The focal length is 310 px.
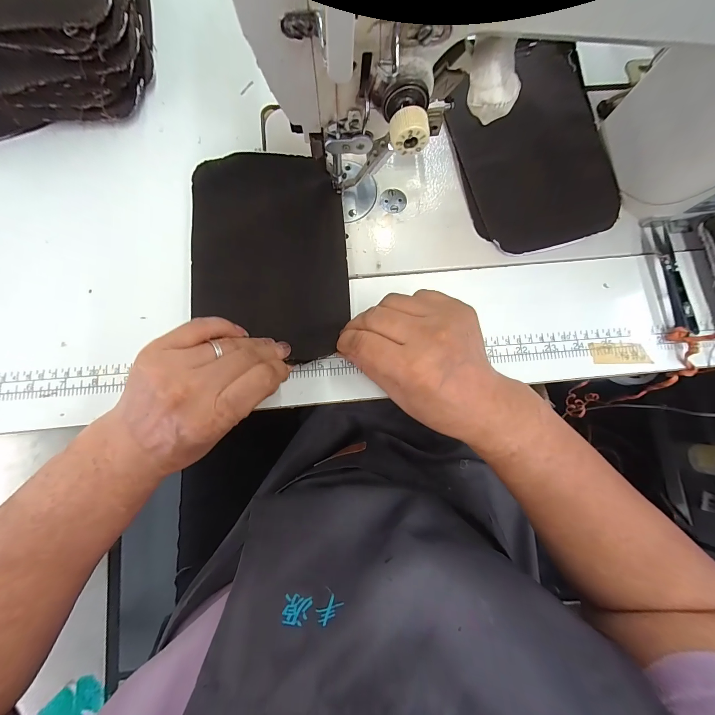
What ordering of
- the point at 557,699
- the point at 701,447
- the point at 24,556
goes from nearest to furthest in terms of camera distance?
the point at 557,699 < the point at 24,556 < the point at 701,447

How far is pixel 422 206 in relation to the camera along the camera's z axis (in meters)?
0.289

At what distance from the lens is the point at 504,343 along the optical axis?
26.9 centimetres

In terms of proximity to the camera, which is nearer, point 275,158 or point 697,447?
point 275,158

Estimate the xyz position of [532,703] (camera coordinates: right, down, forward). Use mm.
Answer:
(86, 169, 152)

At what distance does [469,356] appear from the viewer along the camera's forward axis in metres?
0.207

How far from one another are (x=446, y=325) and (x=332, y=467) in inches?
9.50

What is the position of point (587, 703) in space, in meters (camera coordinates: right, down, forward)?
(0.113, 0.170, 0.153)

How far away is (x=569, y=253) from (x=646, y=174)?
0.086 metres

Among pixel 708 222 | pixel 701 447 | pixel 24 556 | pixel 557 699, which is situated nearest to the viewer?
pixel 557 699

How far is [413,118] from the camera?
15.2 cm

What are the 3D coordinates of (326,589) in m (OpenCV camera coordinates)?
(-0.020, 0.150, 0.202)

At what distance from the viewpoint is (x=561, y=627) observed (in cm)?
18.4

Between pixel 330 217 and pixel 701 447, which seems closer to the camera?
pixel 330 217

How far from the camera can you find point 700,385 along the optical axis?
2.345ft

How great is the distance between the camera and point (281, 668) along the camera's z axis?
169 millimetres

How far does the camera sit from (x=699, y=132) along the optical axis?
0.756 feet

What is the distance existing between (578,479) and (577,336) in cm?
12.3

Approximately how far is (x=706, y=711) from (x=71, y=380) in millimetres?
452

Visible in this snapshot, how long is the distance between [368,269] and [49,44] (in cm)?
29.8

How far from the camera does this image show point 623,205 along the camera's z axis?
11.42 inches

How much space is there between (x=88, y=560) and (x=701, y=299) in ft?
1.714

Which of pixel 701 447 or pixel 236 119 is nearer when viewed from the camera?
pixel 236 119
